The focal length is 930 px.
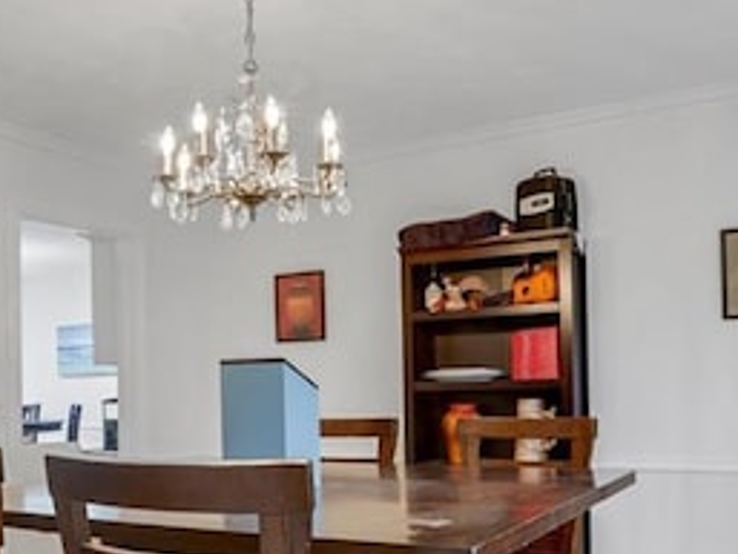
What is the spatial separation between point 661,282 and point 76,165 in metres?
2.76

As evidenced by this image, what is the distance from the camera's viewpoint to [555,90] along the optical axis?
162 inches

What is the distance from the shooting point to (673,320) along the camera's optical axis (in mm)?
4227

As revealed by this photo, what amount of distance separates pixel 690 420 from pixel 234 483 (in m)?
3.38

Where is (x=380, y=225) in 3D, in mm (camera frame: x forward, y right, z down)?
(4828, 38, -244)

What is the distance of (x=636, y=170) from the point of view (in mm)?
4346

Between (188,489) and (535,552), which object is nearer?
(188,489)

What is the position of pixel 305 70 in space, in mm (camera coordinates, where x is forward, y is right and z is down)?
(3637, -254, -762)

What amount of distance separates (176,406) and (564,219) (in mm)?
2294

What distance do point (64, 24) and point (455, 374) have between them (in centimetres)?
222

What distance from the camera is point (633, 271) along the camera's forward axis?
432cm

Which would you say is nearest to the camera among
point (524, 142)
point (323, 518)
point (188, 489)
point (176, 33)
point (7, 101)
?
point (188, 489)

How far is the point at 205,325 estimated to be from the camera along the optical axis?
16.8 feet

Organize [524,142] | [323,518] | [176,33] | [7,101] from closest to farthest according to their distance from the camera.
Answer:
1. [323,518]
2. [176,33]
3. [7,101]
4. [524,142]

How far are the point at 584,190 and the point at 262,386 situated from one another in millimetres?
2627

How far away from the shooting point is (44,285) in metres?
8.67

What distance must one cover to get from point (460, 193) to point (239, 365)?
2659mm

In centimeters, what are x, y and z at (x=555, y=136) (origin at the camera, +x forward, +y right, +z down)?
(450, 81, -61)

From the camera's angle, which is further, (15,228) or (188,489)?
(15,228)

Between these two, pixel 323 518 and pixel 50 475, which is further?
pixel 323 518

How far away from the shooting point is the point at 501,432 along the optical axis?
304cm

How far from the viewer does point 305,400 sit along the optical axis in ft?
7.37

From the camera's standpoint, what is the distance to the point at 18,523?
5.51ft
